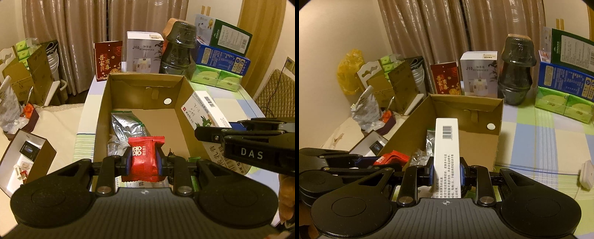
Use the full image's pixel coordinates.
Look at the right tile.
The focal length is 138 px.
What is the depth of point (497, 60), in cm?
42.2
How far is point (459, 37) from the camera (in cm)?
123.4
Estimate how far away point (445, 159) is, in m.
0.122
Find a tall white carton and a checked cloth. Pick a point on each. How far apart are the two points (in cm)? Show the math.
Tall white carton: pixel (446, 147), depth ≈ 12.9 cm
Checked cloth: pixel (538, 139), depth ≈ 35.3 cm
Offset across the image ≈ 28.4 cm
Depth offset = 35.3 - 12.9 = 22.4 cm
Straight-line distance = √(offset across the image² + depth offset²) = √(28.4² + 22.4²) = 36.2 cm
